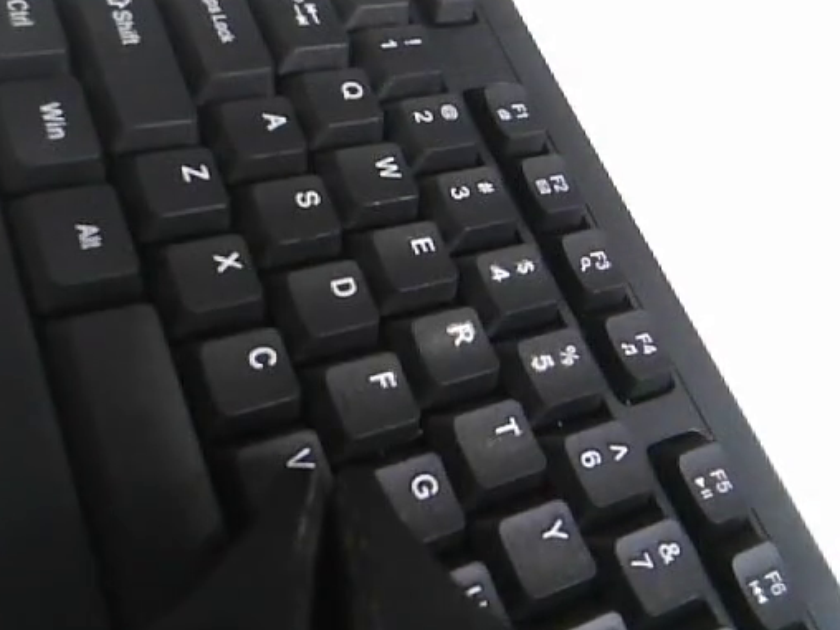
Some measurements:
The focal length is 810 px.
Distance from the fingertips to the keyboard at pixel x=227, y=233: 0.06 m.
